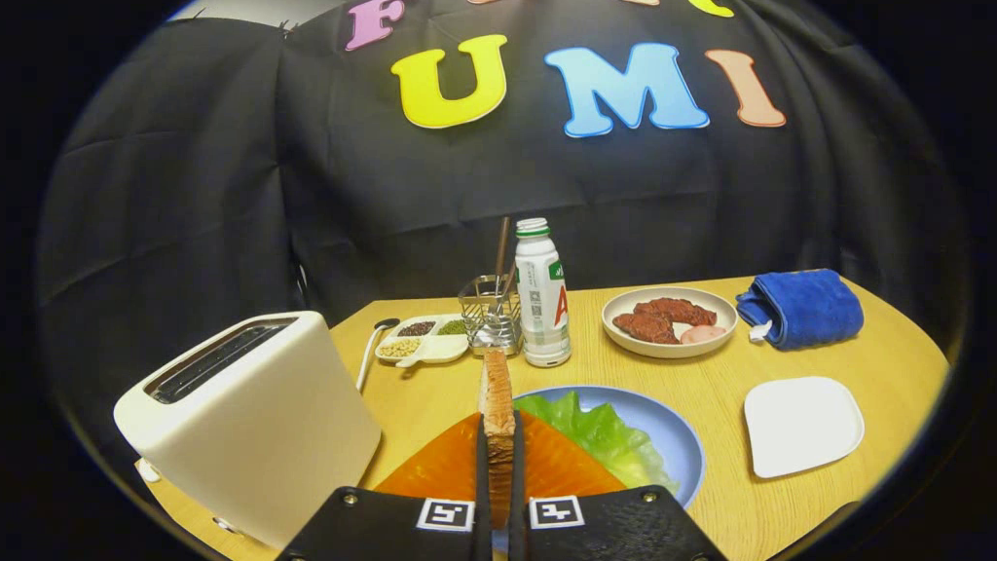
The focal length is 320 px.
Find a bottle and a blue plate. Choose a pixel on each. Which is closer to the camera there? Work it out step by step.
Bottle: pixel (540, 295), depth ~ 36.5 cm
Blue plate: pixel (678, 438), depth ~ 20.1 cm
Comparison: 20.1 < 36.5
Closer to the camera: blue plate
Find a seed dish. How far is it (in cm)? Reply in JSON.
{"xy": [423, 339], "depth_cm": 49.3}
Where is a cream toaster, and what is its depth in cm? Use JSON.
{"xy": [254, 419], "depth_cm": 13.2}
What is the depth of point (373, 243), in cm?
79.8
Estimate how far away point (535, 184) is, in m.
0.680
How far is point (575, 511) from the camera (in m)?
0.059
